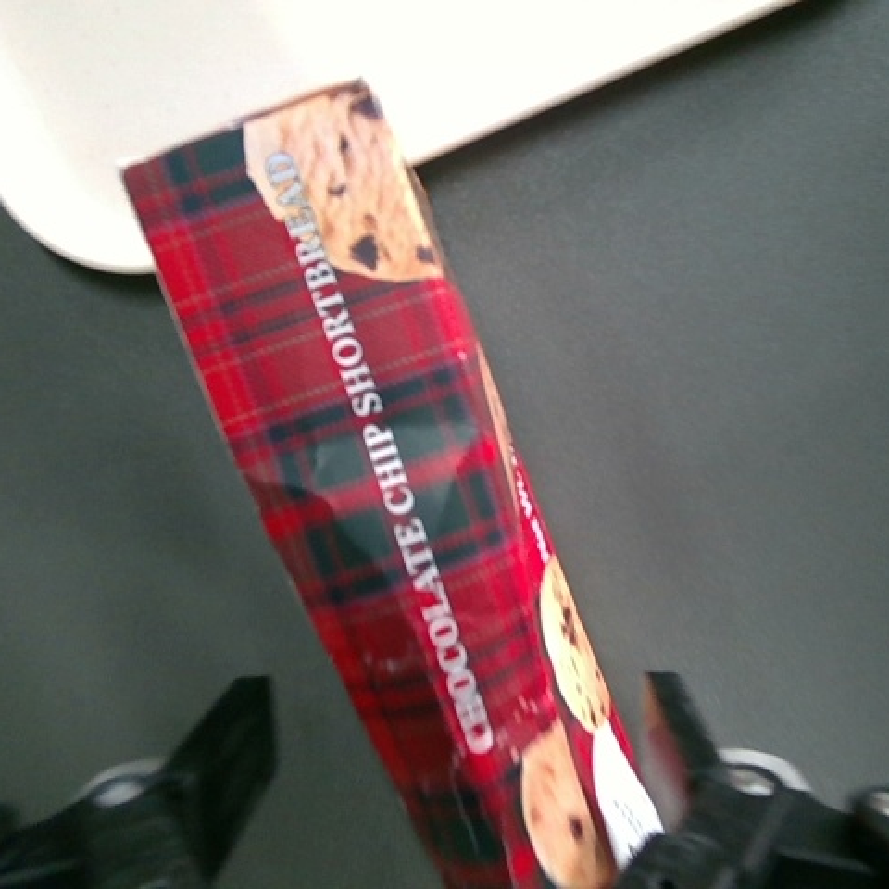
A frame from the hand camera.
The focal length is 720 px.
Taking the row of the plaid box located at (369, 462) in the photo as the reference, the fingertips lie below it.
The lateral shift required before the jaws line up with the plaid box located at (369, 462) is 1 cm to the left.
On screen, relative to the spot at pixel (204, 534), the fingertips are lower.
